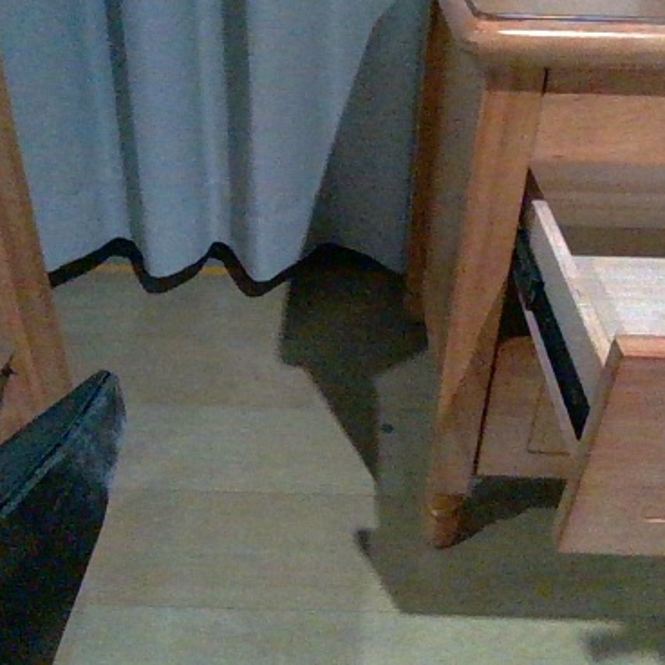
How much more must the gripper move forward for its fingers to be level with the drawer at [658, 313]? ~28.7 cm
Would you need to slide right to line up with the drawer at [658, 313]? Yes
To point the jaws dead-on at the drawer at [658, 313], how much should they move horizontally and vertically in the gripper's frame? 18.6 cm to the right and 18.4 cm down
